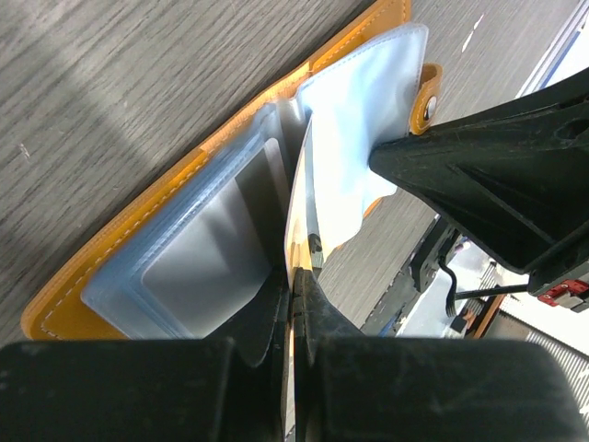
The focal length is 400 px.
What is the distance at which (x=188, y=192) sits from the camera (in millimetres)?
103

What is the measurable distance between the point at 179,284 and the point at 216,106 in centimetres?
4.9

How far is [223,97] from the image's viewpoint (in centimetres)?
10.7

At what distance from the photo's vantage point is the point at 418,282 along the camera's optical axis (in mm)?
362

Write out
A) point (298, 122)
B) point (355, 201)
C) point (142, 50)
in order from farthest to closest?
point (355, 201) → point (298, 122) → point (142, 50)

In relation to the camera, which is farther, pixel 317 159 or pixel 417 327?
pixel 417 327

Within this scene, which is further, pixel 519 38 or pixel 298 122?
pixel 519 38

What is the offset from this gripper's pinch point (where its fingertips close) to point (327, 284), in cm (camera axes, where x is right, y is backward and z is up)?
(2.1, -6.9, -1.6)

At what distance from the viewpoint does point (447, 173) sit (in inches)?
6.40

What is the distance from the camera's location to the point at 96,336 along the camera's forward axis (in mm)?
97

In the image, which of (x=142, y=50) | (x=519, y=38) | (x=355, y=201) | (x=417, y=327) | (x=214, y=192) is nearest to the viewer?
(x=142, y=50)

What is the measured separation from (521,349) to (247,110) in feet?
0.317

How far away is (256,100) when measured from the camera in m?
0.115

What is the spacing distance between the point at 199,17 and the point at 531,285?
15.3cm

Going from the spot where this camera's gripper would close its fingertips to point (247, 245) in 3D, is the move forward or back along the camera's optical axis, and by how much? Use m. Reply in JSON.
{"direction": "back", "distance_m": 0.024}

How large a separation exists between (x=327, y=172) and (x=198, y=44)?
75 mm

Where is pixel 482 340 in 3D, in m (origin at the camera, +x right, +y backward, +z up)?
(0.016, -0.034, -0.010)

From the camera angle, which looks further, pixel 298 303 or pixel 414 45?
pixel 414 45

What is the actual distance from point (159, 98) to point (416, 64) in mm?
95

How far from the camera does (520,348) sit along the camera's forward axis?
0.109ft

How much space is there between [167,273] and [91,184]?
28 mm

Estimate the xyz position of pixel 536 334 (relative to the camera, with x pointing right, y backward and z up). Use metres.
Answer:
(1.914, -3.119, -0.901)

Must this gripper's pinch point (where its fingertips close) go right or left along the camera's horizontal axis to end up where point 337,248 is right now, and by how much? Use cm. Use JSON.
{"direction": "right", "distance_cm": 2.5}

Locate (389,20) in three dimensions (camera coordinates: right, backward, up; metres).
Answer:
(0.035, -0.146, 0.074)

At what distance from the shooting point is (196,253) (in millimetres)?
108

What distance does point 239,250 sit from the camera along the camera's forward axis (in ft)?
0.403

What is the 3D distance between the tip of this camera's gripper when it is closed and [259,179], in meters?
0.043
